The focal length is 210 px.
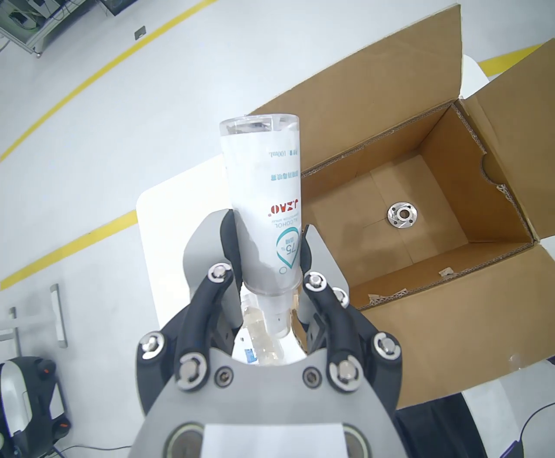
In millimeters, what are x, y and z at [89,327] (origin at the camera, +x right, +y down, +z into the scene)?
(-1266, 678, 1374)

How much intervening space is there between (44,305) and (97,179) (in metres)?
1.101

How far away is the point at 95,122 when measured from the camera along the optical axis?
5.222 ft

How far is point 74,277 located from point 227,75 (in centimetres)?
181.3

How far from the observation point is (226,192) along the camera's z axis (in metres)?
0.562

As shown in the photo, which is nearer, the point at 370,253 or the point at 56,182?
the point at 370,253

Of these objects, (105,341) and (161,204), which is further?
(105,341)

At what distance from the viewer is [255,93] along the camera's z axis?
127.1 cm

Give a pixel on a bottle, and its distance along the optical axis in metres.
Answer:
(260, 182), 0.097 metres

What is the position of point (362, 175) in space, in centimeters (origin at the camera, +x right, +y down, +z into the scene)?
(21.0, -12.5, 46.4)

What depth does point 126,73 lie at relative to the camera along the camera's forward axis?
157.5cm

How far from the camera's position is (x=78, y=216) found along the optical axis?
4.971ft

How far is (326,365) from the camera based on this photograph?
0.061 m

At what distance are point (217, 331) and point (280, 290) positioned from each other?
0.186ft

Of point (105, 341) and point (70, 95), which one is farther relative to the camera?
point (70, 95)

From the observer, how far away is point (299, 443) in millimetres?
46

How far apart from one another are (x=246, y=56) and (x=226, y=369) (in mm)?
1738

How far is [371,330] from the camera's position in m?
0.078
